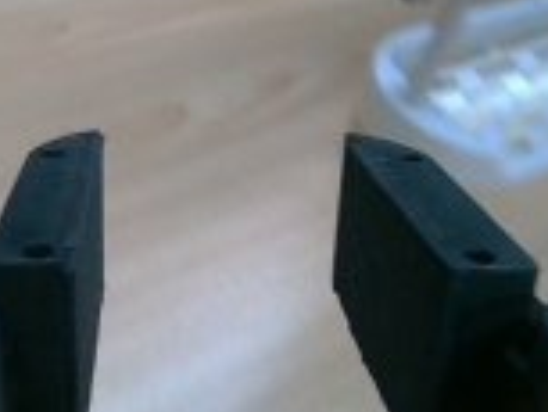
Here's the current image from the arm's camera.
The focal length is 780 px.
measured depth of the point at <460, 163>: 26.0 cm.
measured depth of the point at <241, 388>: 20.9 cm.
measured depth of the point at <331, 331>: 22.7 cm.
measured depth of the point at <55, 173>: 9.0 cm.
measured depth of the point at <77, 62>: 28.6 cm.
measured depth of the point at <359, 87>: 30.7 cm.
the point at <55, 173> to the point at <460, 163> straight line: 19.0 cm.
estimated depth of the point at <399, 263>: 8.7 cm.
